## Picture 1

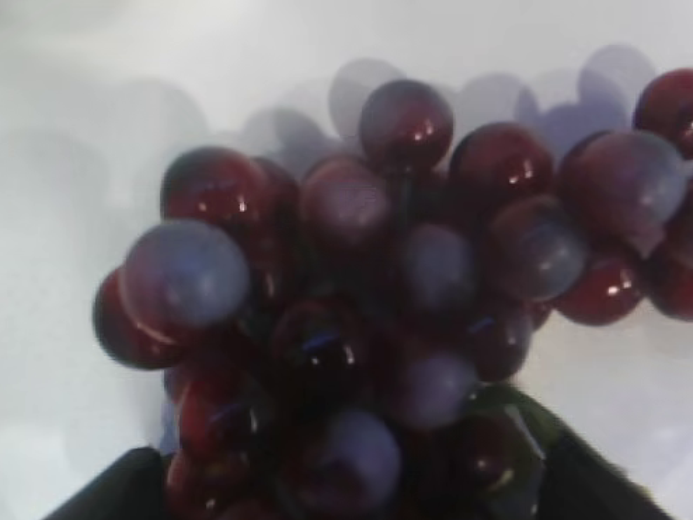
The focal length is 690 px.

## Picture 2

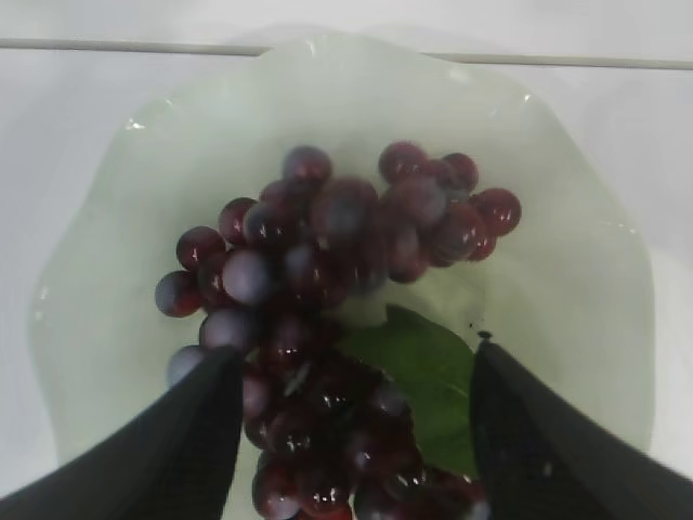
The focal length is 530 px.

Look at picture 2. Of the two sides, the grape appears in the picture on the left.
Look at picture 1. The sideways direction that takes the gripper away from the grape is left.
